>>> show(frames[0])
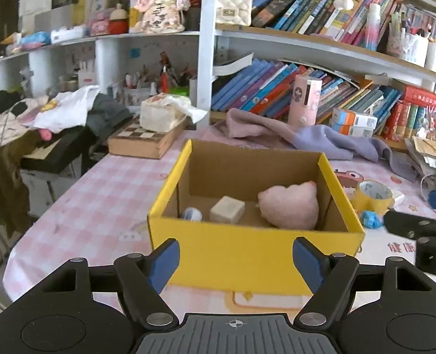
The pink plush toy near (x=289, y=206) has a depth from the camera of 0.389 m.
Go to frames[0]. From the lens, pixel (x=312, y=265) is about 0.103 m away.
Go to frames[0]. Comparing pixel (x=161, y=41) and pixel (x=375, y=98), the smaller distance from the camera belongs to pixel (x=375, y=98).
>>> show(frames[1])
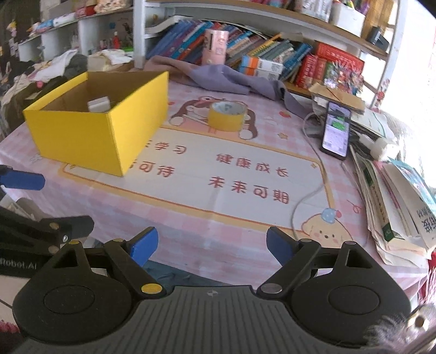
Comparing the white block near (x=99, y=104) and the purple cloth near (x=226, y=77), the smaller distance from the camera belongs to the white block.
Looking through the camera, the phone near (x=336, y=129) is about 0.433 m away.
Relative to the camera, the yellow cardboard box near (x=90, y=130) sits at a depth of 0.253 m.
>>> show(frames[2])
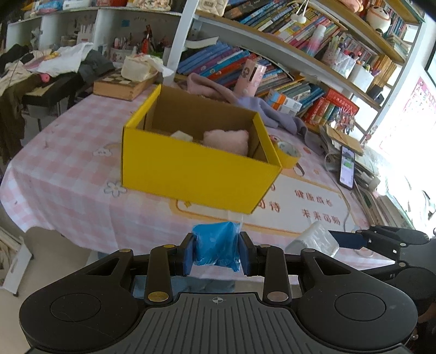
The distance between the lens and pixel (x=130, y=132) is 0.243 m.
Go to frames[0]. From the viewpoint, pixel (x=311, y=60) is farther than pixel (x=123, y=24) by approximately 0.118 m.
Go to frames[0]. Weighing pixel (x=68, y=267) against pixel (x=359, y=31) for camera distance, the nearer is pixel (x=68, y=267).
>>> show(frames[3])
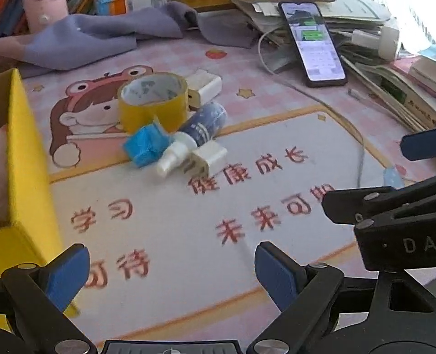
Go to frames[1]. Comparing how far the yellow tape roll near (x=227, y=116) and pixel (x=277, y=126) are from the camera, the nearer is the yellow tape roll near (x=227, y=116).
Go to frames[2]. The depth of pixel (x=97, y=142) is 0.366 m.
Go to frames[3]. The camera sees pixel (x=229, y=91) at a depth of 0.464 m.
